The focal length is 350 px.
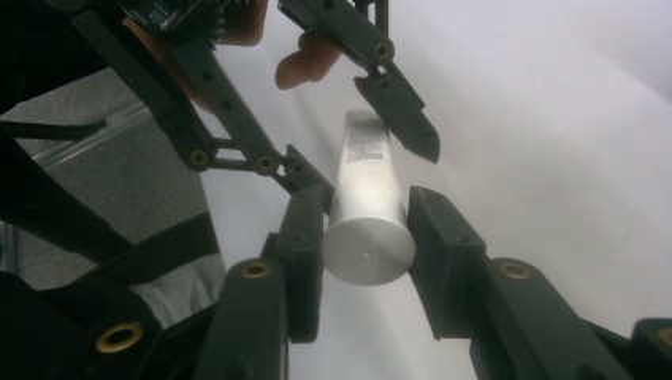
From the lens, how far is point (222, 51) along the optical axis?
0.910 feet

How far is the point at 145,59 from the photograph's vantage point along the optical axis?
104 mm

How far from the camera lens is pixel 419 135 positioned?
0.135 m

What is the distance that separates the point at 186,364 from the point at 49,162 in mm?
1591

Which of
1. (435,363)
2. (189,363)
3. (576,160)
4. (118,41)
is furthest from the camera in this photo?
(576,160)

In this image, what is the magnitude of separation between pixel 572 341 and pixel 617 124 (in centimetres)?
19.1

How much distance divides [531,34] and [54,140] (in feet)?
5.092

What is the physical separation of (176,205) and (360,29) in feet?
3.551

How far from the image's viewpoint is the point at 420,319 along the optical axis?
0.533ft

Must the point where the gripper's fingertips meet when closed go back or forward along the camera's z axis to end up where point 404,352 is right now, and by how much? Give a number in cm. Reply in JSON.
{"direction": "forward", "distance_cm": 4.5}

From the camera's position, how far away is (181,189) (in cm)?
109.3

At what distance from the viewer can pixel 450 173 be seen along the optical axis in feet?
0.632

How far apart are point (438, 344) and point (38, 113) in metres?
1.811

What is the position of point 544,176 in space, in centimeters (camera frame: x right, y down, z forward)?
(11.1, -0.7, 18.2)

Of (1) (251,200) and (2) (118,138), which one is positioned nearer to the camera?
(1) (251,200)

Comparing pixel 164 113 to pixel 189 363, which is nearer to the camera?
pixel 189 363

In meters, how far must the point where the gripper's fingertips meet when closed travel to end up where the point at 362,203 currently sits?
0.033

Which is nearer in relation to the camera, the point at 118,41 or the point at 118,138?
the point at 118,41

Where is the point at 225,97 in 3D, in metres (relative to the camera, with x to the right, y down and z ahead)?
(-0.036, -0.031, 0.113)

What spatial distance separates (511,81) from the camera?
0.212 m

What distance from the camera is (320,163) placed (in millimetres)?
212

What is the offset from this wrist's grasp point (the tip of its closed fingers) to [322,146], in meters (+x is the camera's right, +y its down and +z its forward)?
(-0.017, -0.034, 0.105)

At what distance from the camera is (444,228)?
70mm

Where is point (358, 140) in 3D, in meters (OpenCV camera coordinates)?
(0.008, -0.018, 0.124)

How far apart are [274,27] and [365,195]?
24.3cm

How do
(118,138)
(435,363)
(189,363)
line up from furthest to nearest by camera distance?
(118,138) > (435,363) > (189,363)

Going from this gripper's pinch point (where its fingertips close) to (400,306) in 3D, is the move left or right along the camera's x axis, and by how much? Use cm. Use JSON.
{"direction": "right", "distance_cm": 2.2}
